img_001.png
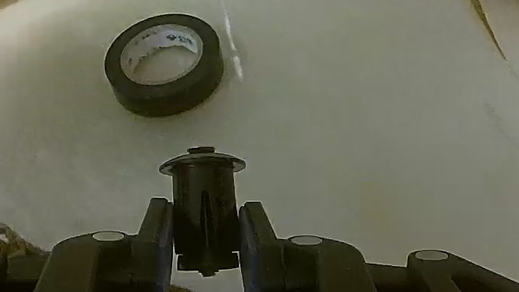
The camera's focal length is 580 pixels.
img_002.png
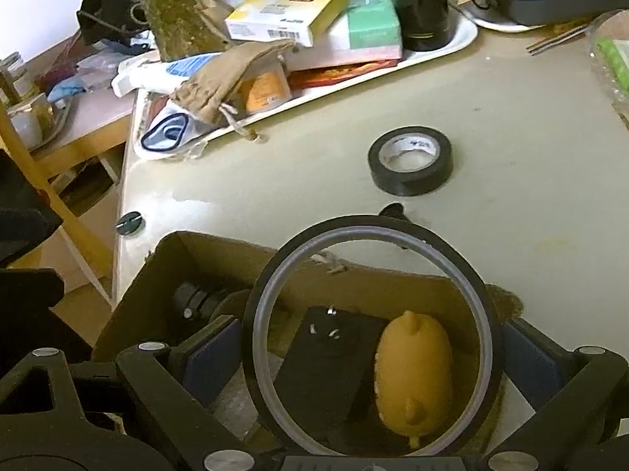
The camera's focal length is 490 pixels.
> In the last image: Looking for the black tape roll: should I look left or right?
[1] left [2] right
[2]
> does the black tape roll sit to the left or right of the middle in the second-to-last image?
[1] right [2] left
[2]
